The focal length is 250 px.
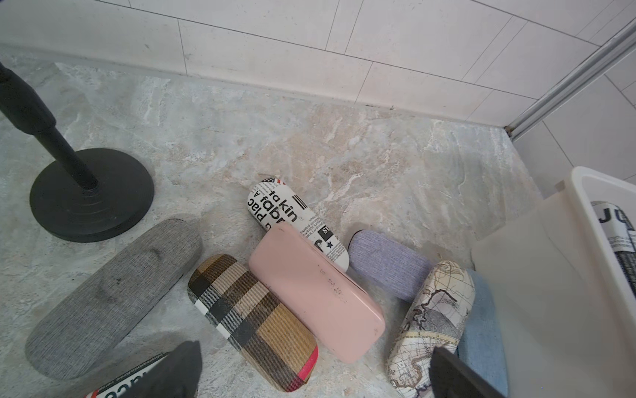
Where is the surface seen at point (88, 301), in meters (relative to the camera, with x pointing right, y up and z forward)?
(-0.207, -0.086, 0.221)

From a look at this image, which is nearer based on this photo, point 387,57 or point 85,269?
point 85,269

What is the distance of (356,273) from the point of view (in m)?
0.342

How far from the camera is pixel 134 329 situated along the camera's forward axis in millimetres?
248

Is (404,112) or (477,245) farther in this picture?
(404,112)

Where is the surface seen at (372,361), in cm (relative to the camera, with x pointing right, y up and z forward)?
(6.7, -18.6, 29.7)

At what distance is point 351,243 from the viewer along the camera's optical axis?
0.335m

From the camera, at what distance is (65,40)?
1.255 feet

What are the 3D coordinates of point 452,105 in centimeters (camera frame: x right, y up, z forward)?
(30.8, 20.0, 57.5)

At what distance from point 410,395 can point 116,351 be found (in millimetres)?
312

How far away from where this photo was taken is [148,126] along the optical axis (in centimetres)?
35.7

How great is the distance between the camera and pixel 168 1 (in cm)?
37.6

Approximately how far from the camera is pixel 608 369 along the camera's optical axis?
0.723 feet

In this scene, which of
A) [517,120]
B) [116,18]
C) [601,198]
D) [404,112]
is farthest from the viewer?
[517,120]

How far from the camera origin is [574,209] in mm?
275

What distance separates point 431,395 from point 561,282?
0.637 feet

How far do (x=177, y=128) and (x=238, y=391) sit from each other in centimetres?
33.0

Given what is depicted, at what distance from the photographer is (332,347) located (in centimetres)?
27.0

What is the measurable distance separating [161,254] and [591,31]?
784mm

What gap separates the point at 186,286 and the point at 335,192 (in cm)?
23.2

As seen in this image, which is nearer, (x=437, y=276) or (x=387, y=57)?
(x=437, y=276)

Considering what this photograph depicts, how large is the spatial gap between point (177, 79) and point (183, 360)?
0.447 metres

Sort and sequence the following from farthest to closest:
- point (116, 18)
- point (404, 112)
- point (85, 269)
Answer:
point (404, 112), point (116, 18), point (85, 269)
